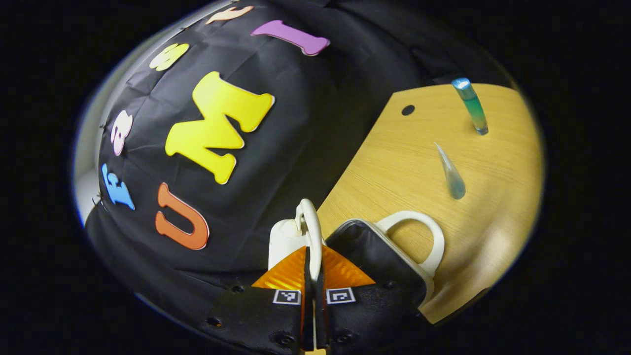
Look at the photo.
In the actual world, the wooden table at (395, 167) is how far from pixel (215, 145)?
Answer: 52.8 cm.
When you look at this photo, can you tell me which of the two, pixel (376, 204) or pixel (239, 146), is positioned farther away from the camera that took it?
Answer: Pixel (239, 146).
How much distance separates the camera from the wooden table at (395, 167)?
Answer: 37.1 cm.
Distance of pixel (218, 215) from the lens?
Answer: 48.2 cm.
Can you tell how far pixel (195, 174) is from the camera?
Answer: 42.3 cm.
How far from pixel (376, 204) is pixel (298, 182)?
Answer: 26.3 cm.
